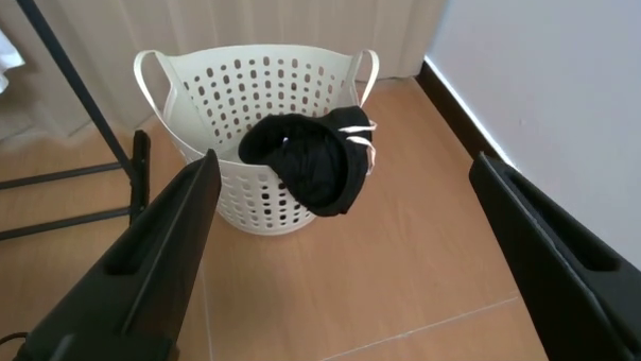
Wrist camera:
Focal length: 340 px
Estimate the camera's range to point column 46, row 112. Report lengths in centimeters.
about 93.0 centimeters
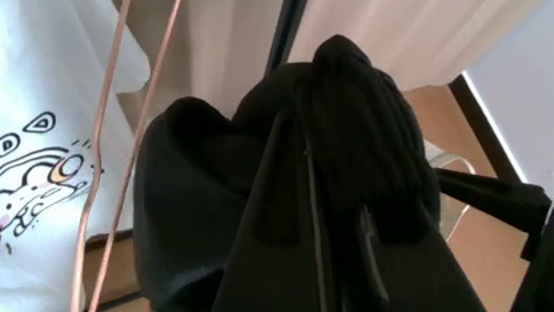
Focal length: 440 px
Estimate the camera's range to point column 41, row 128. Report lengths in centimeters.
about 49.1 centimeters
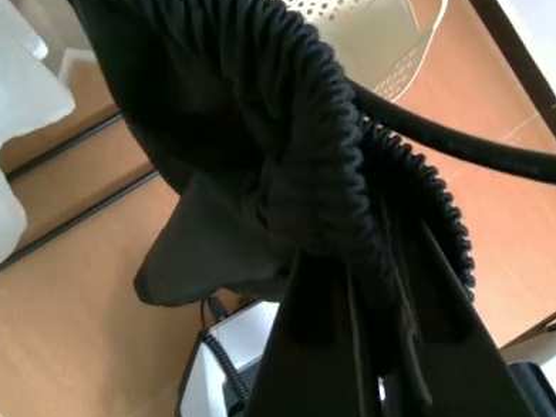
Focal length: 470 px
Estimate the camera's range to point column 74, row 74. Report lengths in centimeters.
about 120.4 centimeters
